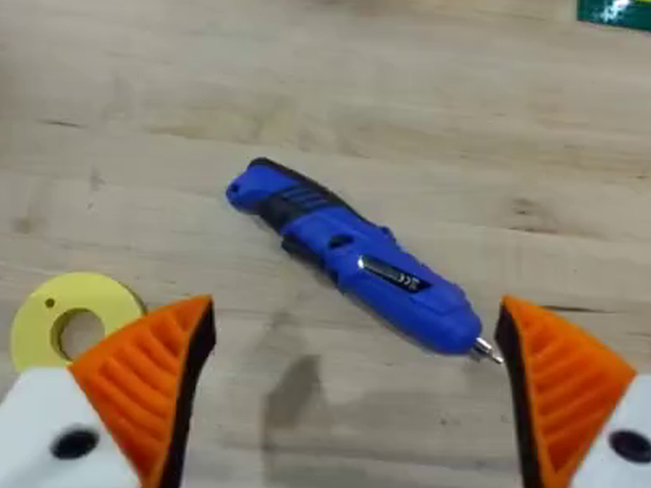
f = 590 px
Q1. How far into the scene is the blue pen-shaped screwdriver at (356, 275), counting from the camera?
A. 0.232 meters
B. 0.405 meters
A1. B. 0.405 meters

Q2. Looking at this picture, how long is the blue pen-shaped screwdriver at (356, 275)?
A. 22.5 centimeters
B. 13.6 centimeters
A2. A. 22.5 centimeters

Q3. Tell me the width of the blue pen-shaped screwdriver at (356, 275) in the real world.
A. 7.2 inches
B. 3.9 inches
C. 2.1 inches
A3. C. 2.1 inches

